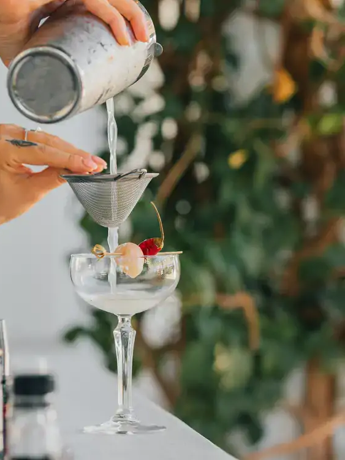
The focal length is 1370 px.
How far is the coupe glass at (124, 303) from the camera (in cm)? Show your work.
Edges: (121, 256), (123, 434)
True size ≈ 15.4 cm
Size in pixels = √((123 - 121)² + (434 - 256)²) = 178 px
Distance from the camera = focal length · true size / size in pixels = 1370 · 15.4 / 178 = 118.5 cm
